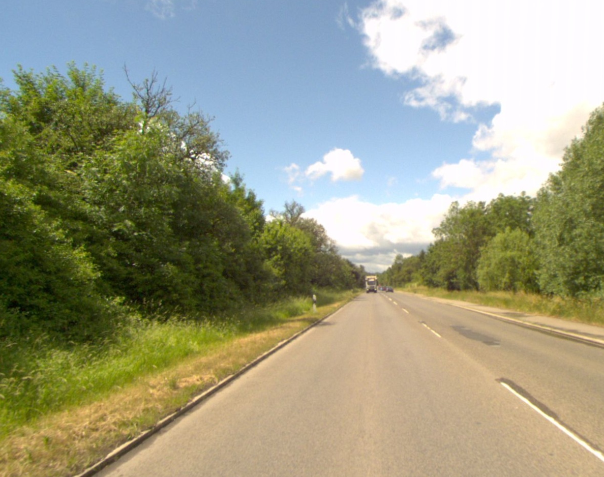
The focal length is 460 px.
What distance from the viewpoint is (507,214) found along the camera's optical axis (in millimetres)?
54636

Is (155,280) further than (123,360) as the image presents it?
Yes

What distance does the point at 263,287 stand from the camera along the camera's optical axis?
28445 millimetres

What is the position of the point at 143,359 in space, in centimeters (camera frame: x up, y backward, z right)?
(-261, -1024, -327)

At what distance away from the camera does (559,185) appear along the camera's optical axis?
2294 cm

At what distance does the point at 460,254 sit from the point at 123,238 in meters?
47.7

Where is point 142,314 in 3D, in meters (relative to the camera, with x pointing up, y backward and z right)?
(-2.60, -16.13, -5.09)

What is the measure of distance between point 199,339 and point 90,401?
20.7 ft

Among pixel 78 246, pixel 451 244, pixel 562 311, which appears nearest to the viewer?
pixel 78 246

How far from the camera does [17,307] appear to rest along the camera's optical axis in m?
10.6

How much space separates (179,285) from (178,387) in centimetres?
865

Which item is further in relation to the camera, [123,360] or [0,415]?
[123,360]

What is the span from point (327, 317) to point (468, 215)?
41077 mm

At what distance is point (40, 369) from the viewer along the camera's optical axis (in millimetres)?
8603

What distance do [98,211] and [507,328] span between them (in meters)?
14.8

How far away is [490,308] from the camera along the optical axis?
2833 cm

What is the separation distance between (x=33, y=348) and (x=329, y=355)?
6057 mm

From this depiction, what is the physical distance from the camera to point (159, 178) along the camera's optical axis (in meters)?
18.8

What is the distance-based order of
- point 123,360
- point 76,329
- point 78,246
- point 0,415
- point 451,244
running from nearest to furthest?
1. point 0,415
2. point 123,360
3. point 76,329
4. point 78,246
5. point 451,244

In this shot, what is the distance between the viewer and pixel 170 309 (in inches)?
629

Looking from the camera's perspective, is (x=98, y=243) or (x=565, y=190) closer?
(x=98, y=243)

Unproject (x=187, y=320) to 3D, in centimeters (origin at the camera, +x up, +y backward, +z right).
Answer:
(-292, -1675, -380)

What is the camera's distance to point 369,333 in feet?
48.2
